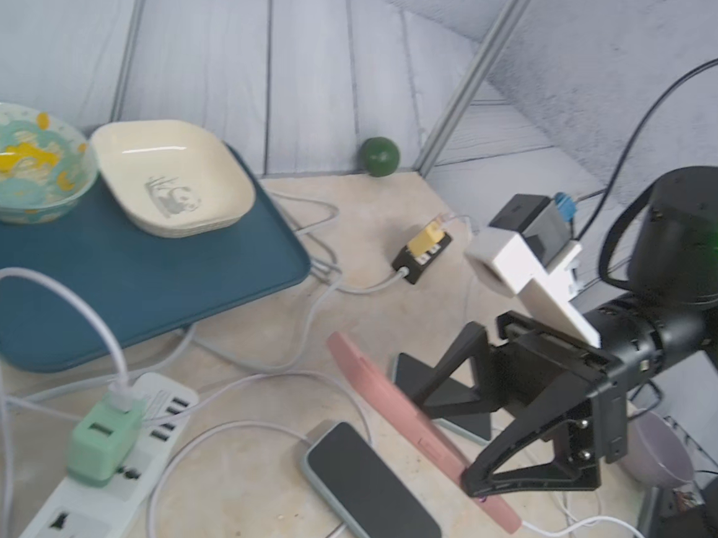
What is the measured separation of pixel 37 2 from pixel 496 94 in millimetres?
743

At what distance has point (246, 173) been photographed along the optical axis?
51.7cm

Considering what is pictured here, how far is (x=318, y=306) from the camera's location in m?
0.51

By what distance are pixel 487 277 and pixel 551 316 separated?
0.05 metres

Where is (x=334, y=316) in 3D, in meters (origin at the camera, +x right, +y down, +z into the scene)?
(-0.028, 0.058, 0.509)

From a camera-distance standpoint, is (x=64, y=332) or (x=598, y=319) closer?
(x=598, y=319)

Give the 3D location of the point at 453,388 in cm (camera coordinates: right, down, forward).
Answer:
(6.9, 8.3, 29.4)

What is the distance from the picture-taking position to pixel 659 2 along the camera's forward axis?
725 mm

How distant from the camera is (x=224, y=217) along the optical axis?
45.6cm

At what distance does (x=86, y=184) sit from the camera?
0.39 meters

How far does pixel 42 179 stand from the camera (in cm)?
40.2

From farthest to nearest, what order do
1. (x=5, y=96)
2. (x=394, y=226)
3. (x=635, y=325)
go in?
(x=394, y=226), (x=5, y=96), (x=635, y=325)

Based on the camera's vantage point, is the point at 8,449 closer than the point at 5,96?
Yes

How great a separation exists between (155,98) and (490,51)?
615 millimetres

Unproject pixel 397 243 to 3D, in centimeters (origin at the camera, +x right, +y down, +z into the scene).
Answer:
(6.6, -3.4, 69.1)

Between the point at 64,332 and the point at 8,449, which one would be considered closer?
the point at 8,449

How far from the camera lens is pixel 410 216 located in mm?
778

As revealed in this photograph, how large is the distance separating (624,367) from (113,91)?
513 millimetres

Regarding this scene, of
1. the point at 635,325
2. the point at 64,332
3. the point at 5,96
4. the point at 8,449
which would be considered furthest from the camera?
the point at 5,96

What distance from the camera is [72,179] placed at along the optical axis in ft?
1.32

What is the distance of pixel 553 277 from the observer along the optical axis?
0.21 metres

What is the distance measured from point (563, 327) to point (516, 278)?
0.06m

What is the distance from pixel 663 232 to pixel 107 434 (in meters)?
0.34
